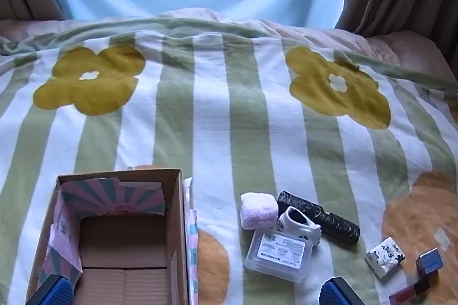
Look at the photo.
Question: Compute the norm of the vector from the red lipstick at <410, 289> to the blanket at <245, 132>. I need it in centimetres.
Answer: about 39.0cm

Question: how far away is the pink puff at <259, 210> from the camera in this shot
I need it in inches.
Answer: about 15.4in

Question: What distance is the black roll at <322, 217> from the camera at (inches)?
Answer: about 16.7in

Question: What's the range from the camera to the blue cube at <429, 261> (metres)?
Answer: about 0.360m

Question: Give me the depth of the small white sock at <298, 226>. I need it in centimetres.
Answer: about 39.7cm

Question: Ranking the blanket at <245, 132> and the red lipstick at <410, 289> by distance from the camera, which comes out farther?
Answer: the blanket

